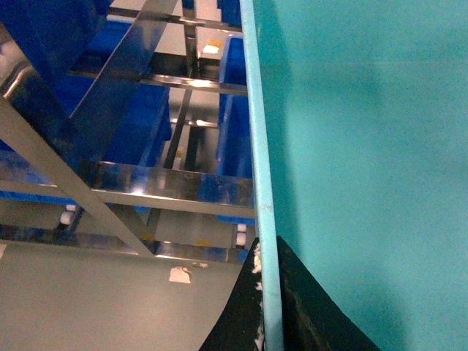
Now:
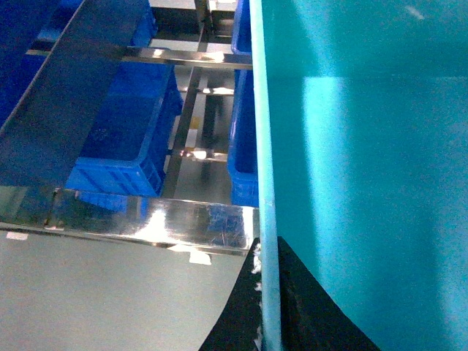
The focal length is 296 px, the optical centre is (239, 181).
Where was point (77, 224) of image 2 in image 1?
[117, 189]
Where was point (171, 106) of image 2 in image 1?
[164, 131]
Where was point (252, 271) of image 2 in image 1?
on the gripper
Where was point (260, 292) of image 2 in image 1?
on the gripper
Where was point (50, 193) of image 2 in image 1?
[95, 167]
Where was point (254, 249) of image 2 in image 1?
on the gripper
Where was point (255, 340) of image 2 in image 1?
on the gripper
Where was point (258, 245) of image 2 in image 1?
on the gripper
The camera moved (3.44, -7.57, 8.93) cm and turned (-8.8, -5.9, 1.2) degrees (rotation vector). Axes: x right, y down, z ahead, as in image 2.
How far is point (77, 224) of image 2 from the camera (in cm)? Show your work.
Same point in image 1: (117, 189)
Lens distortion: small
Without the rotation = (117, 189) rotated by (8.8, 5.9, -1.2) degrees = (150, 146)
Parallax in y = 146 - 224 = -78 px
Pixels from centre = 146 - 181 = -35 px
Depth = (focal length * move down - pixels from centre * move ahead) / parallax = (296 * (-7.57) - (-35) * 8.93) / (-78) = (-2240.72 - (-312.55)) / (-78) = -1928.17 / (-78) = 24.7 cm
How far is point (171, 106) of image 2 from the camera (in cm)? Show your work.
Same point in image 1: (164, 131)
Lens distortion: small
Without the rotation = (164, 131) rotated by (8.8, 5.9, -1.2) degrees = (192, 85)
Parallax in x = 192 - 171 = 21 px
Pixels from centre = 192 - 239 = -47 px
Depth = (focal length * move right - pixels from centre * move ahead) / parallax = (296 * 3.44 - (-47) * 8.93) / 21 = (1018.24 - (-419.71)) / 21 = 1437.95 / 21 = 68.5 cm
